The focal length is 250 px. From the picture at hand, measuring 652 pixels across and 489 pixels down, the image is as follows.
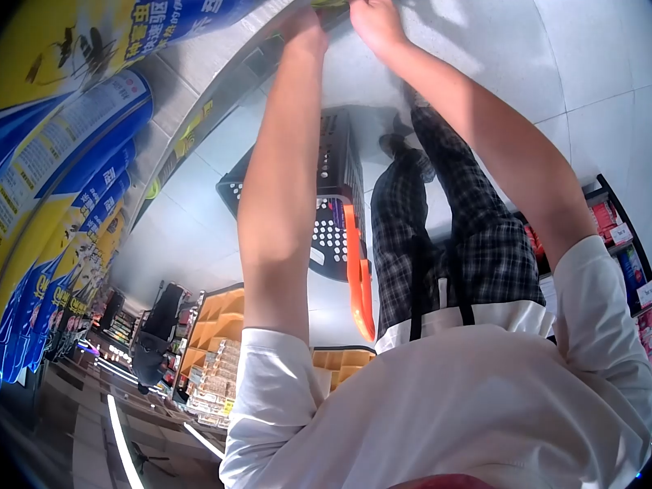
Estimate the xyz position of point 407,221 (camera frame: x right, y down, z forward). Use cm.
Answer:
(20.2, -5.7, 60.3)

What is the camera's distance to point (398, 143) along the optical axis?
39.51 inches

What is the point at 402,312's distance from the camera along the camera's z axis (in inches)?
20.61

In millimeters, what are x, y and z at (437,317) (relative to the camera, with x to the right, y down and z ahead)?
(210, 142, 433)

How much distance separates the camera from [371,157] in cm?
114.6

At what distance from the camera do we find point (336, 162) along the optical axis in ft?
2.084

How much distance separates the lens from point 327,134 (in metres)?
0.758

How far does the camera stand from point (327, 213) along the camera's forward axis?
100.7cm

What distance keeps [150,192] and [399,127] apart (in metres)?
0.966

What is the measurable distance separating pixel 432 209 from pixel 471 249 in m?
0.893

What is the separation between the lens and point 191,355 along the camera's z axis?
8.306ft

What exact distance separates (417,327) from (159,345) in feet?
10.792

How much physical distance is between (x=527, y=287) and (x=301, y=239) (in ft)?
1.397

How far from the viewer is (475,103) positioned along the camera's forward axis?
0.605 ft

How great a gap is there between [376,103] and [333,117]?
0.213 meters

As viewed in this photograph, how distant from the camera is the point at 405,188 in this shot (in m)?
0.707

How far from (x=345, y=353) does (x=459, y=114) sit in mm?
714

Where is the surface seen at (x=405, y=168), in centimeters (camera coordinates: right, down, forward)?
(28.4, -27.3, 84.8)
